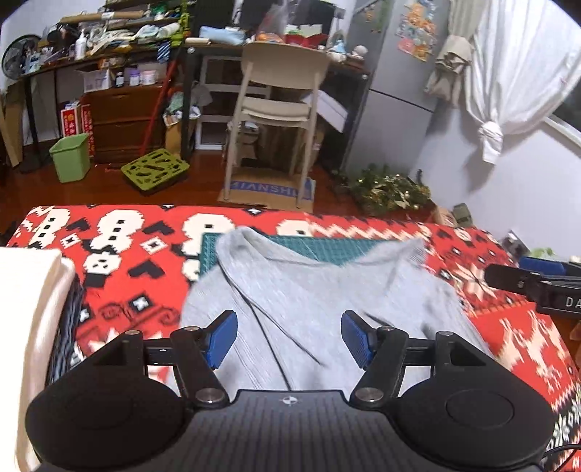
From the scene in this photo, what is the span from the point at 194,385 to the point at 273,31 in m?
1.602

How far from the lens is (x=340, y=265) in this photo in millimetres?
327

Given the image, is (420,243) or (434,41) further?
(434,41)

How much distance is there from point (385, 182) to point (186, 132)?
1.163m

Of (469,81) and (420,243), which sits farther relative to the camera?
(469,81)

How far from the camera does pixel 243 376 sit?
21.2 centimetres

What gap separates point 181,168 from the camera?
50.70 inches

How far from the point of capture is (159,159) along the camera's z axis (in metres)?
1.297

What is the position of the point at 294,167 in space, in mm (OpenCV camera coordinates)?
(16, -499, 1523)

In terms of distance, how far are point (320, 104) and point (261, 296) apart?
4.508 feet

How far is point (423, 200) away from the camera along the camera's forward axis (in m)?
1.593

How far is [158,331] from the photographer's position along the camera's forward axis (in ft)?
0.745

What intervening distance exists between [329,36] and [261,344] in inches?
79.14

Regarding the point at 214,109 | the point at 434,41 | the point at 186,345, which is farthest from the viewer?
the point at 214,109

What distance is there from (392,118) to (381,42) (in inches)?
18.90

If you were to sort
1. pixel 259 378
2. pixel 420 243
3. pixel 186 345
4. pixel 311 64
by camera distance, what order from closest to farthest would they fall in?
pixel 186 345
pixel 259 378
pixel 420 243
pixel 311 64

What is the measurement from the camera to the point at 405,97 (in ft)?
4.270

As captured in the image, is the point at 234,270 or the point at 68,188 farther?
the point at 68,188

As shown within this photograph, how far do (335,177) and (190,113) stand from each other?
946 millimetres

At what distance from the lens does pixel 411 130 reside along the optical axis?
1.470 meters

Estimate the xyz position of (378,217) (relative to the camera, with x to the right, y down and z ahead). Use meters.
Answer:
(0.485, -0.201, 1.453)

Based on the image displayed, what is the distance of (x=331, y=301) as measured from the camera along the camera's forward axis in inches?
11.29

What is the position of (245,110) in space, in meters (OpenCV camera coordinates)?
(-0.201, -0.615, 1.041)
